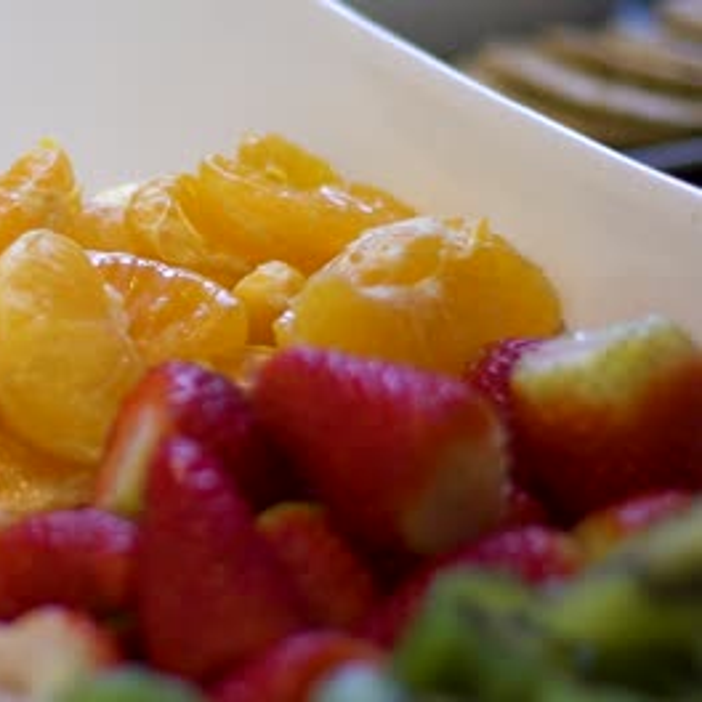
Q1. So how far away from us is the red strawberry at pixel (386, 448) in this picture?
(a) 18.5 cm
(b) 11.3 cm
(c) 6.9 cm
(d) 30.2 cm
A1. (d) 30.2 cm

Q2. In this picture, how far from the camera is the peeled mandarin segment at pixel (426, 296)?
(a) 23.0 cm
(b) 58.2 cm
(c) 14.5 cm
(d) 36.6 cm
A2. (d) 36.6 cm

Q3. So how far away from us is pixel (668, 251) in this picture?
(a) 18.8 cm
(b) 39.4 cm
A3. (b) 39.4 cm

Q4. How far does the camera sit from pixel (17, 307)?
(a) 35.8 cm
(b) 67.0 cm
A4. (a) 35.8 cm

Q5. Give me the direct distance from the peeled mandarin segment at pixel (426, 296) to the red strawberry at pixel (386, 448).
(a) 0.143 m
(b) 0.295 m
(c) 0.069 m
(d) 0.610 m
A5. (c) 0.069 m

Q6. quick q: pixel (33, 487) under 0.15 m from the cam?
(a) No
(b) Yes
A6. (a) No

